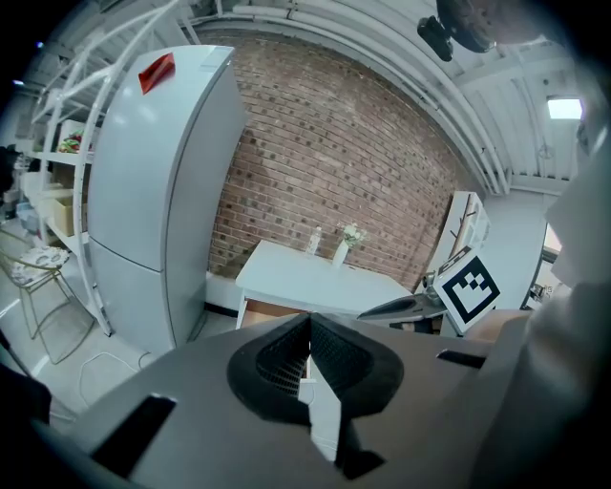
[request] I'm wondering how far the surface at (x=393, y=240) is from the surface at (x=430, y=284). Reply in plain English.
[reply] Close to 1229 millimetres.
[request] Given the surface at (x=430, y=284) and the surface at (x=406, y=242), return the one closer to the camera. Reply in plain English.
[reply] Going with the surface at (x=430, y=284).
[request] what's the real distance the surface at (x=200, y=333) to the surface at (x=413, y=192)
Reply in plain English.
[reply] Around 2106 millimetres, point to point.
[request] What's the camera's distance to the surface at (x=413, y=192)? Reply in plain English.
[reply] About 1120 millimetres from the camera.
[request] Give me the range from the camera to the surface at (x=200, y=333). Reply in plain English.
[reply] 792 millimetres or so.
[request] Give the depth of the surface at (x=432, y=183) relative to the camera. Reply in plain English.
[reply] The surface at (x=432, y=183) sits about 1137 millimetres away.
